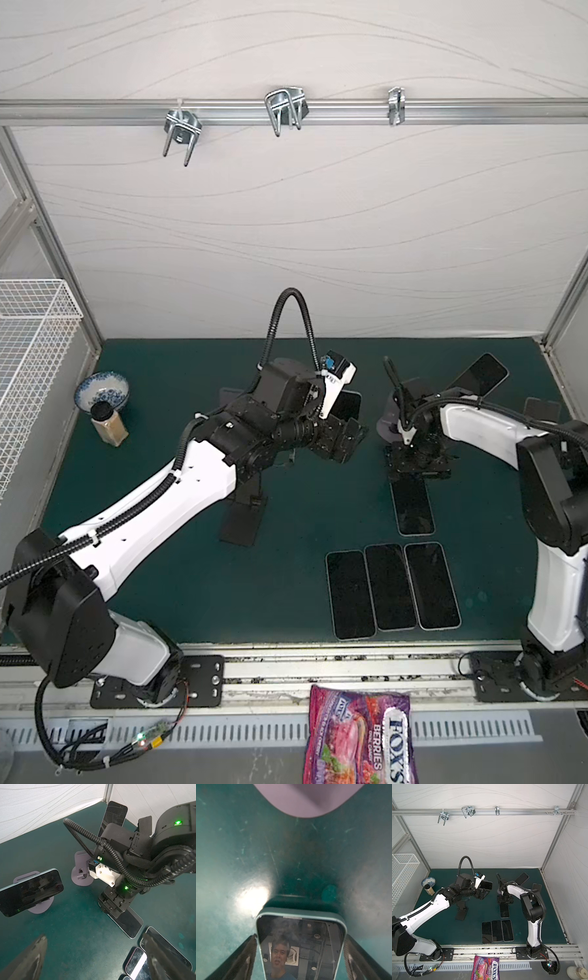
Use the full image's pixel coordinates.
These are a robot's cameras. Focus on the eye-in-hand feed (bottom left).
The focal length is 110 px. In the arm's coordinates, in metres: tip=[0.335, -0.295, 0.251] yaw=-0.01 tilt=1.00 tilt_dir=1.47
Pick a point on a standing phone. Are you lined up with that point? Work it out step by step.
Standing phone: at (26, 892)
Going straight down, the gripper lands at: (81, 945)
Gap right in the image ≈ -0.137 m
Gap up in the image ≈ 0.101 m
Image right, in the arm's axes = (cos(yaw), sin(yaw)) = (cos(-0.01), sin(-0.01)) = (1.000, -0.010)
Image up, in the arm's axes = (-sin(yaw), cos(yaw)) = (0.010, 1.000)
Move = gap right × image right + gap up × image up = -0.137 × (1.000, -0.010) + 0.101 × (0.010, 1.000) = (-0.136, 0.102) m
Target = tip + move = (0.335, -0.295) + (-0.136, 0.102) = (0.199, -0.193) m
Distance to move = √((-0.136)² + 0.102²) = 0.170 m
Lined up (within 0.02 m)? 0.170 ≥ 0.02, so no
